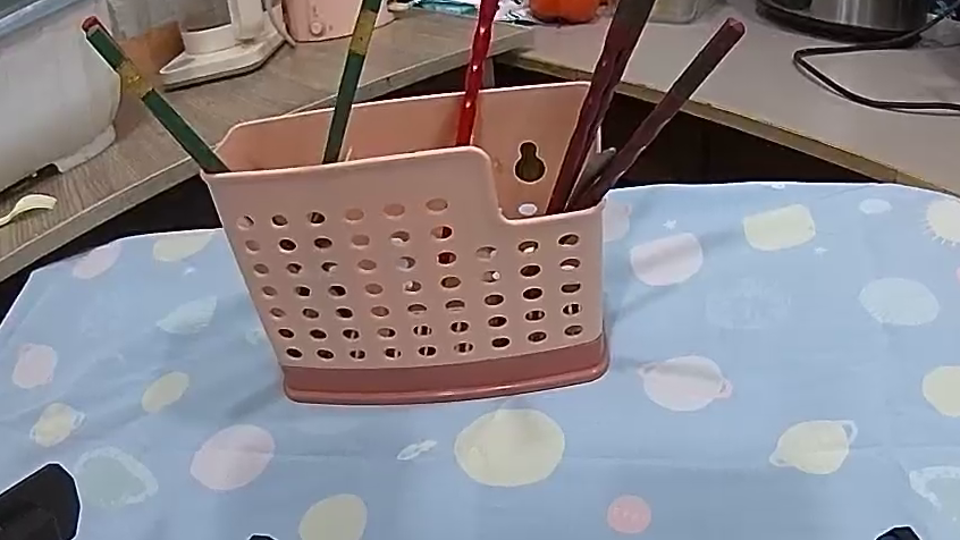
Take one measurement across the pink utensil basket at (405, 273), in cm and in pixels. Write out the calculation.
Physical size ≈ 16.0 cm
Opposite edges: (395, 98), (424, 401)
Apparent size = √((424 − 395)² + (401 − 98)²) = 304 px
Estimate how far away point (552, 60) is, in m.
0.742
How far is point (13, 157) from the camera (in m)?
0.483
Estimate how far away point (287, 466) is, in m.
0.340
